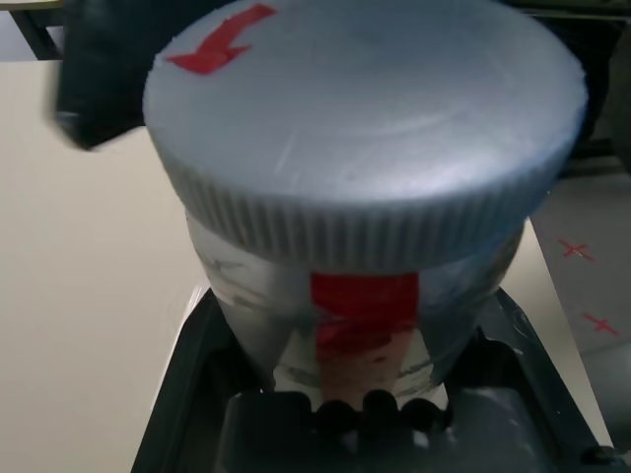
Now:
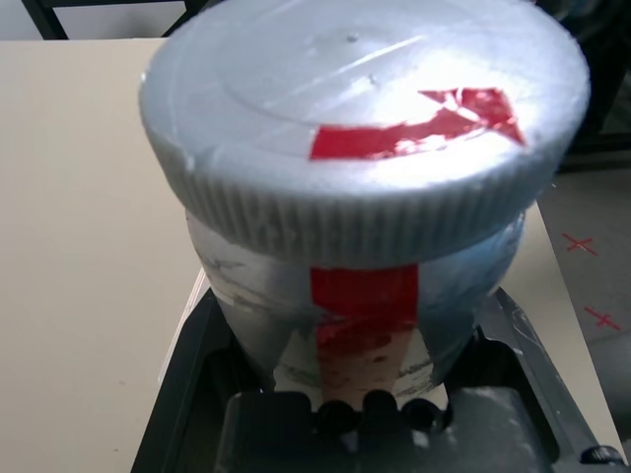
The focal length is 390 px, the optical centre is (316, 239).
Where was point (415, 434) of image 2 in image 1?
on the gripper
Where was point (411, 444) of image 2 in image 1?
on the gripper
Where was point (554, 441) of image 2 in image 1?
on the gripper
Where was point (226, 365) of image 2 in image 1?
on the gripper
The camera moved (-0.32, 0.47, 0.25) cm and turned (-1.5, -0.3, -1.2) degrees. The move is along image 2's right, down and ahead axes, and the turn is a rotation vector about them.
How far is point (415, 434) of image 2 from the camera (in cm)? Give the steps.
In image 1: it moves with the camera, so can't triangulate
Depth ≈ 5.8 cm
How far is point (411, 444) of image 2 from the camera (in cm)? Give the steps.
In image 1: it moves with the camera, so can't triangulate
Depth ≈ 5.7 cm
